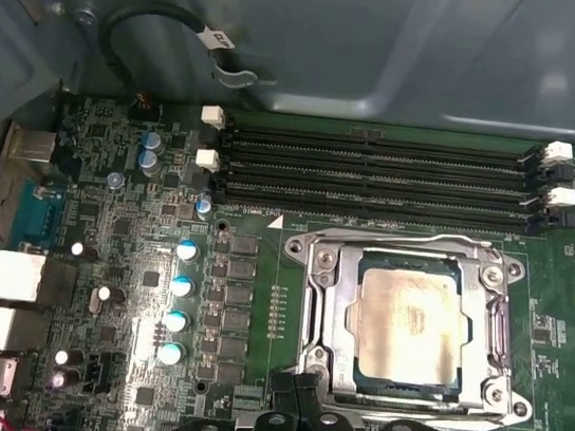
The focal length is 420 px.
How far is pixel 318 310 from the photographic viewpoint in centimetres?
16.8

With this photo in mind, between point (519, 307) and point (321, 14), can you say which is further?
point (519, 307)

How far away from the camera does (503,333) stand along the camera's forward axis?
16.9 centimetres

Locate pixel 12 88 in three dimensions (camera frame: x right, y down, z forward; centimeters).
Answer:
(-8.8, -4.1, 13.0)

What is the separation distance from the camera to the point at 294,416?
12.0 centimetres

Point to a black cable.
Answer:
(154, 8)

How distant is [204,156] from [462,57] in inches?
4.03

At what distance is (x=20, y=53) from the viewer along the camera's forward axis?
125mm

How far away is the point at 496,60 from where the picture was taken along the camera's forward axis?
156mm

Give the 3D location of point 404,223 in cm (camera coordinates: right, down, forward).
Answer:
(5.0, 0.4, 18.4)

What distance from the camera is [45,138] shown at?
159mm

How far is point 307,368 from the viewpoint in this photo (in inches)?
6.37

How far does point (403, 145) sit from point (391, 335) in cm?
8.4

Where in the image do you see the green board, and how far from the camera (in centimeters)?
[143,291], 16.9 centimeters

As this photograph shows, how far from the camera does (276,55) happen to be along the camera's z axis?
166 mm

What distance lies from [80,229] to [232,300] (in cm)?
7.3

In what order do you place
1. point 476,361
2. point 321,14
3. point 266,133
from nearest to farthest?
point 321,14 < point 476,361 < point 266,133

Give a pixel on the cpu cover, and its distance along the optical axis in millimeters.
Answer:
(327, 311), 167 millimeters

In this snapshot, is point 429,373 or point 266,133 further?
point 266,133

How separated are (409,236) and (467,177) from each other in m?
0.04
